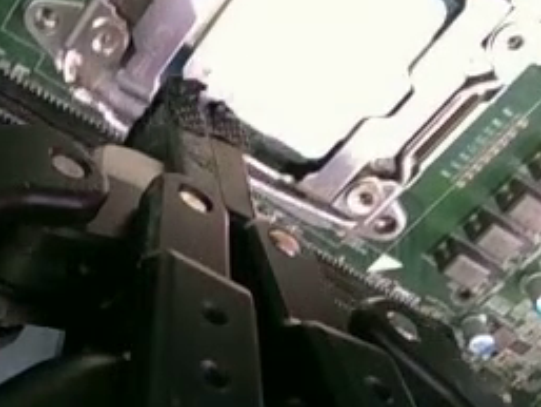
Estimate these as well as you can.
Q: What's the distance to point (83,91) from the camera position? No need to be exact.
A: 0.18 meters
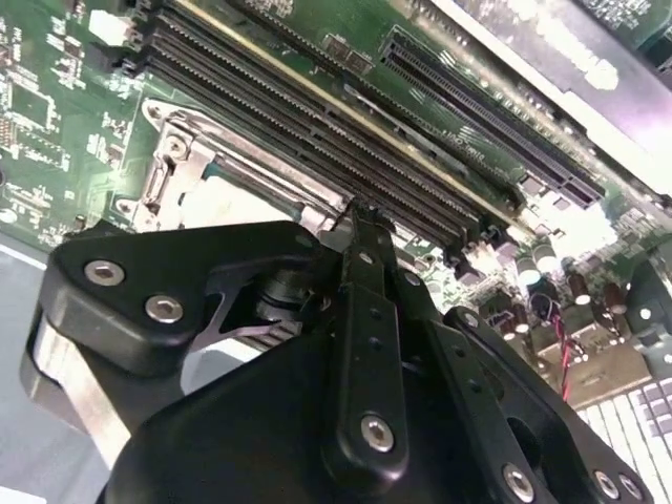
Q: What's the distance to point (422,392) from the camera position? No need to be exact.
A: 0.09 meters
